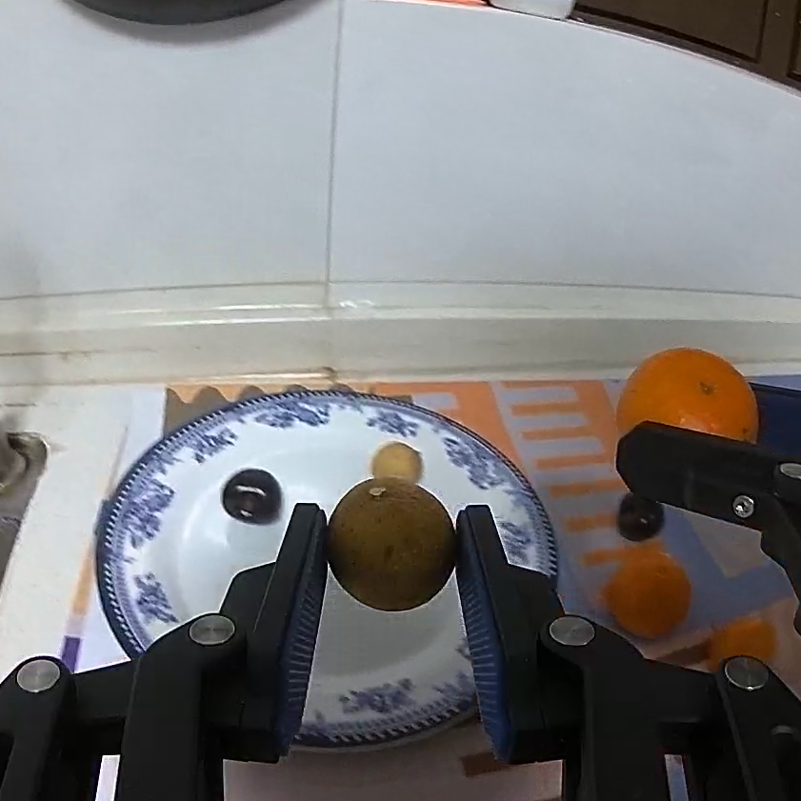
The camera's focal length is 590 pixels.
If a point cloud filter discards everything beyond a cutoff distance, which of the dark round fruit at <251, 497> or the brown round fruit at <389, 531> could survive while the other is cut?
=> The brown round fruit.
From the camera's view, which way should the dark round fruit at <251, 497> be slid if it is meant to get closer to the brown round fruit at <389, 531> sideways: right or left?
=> Right.
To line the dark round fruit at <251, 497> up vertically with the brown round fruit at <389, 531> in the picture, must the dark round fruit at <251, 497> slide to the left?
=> No.
